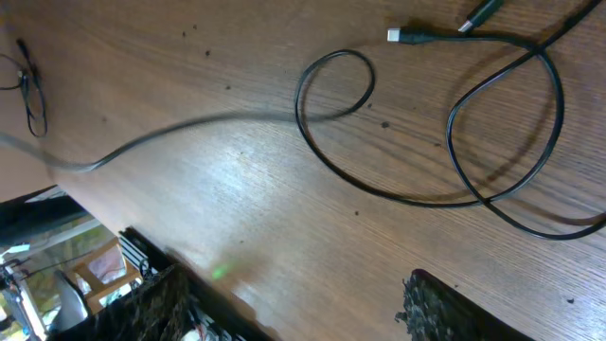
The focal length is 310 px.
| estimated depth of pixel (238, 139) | 0.328 m |
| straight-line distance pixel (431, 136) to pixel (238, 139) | 0.194 m |
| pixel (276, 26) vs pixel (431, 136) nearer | pixel (431, 136) |
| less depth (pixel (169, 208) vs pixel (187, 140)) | pixel (187, 140) |
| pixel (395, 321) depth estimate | 0.289 m |
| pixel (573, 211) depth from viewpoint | 0.184 m |
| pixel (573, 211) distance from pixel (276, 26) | 0.246 m |
